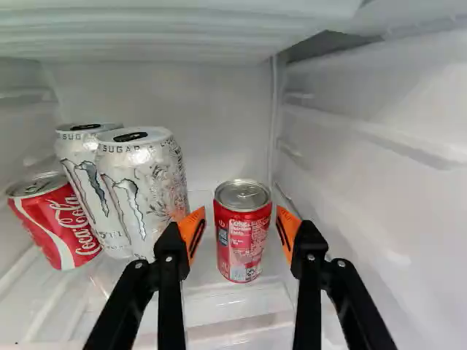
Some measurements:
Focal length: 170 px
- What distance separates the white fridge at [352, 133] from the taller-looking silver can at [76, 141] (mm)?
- ~252 millimeters
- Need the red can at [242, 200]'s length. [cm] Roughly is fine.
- ~11 centimeters
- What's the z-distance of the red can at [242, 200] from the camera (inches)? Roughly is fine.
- ~6 inches
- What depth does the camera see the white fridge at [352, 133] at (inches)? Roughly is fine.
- ~7 inches
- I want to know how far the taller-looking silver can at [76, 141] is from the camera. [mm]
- ~143 millimeters
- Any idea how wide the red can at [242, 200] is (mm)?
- ~49 millimeters
